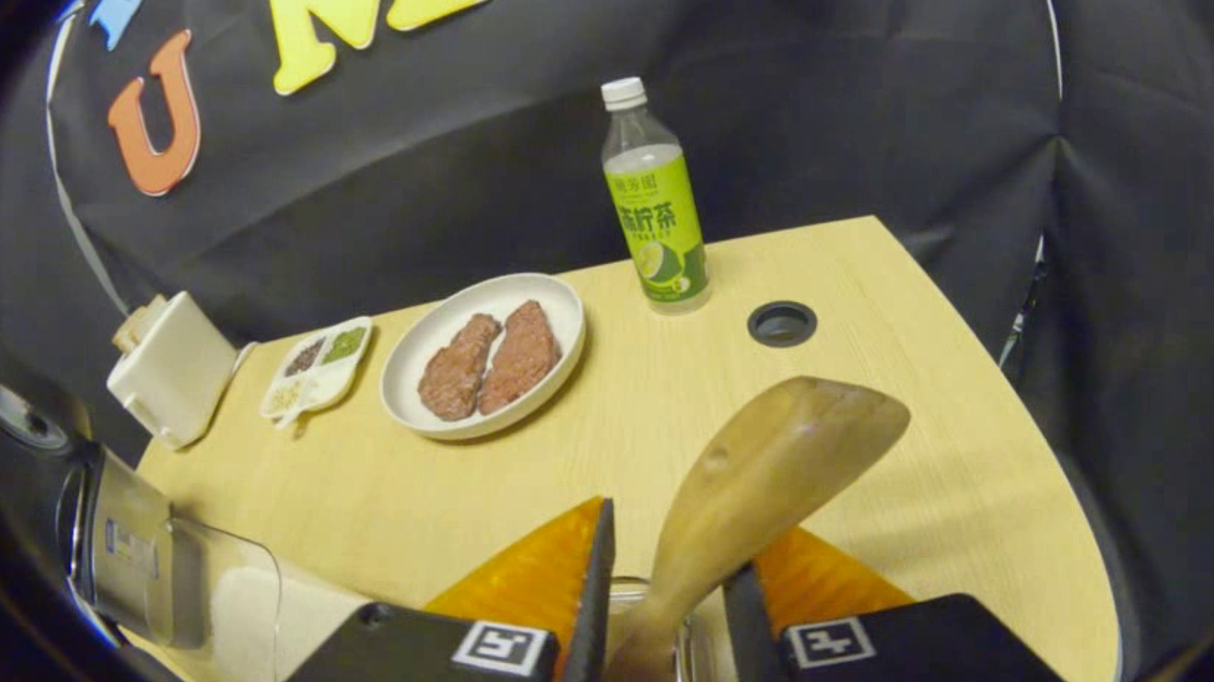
Teleop here, how wide is the green bottle located at (643, 160) so I can set the jaws (inches)? -> about 2.3 inches
Tell me how far into the scene the green bottle located at (643, 160) sits, measured from the camera. Use inches. -> about 12.9 inches
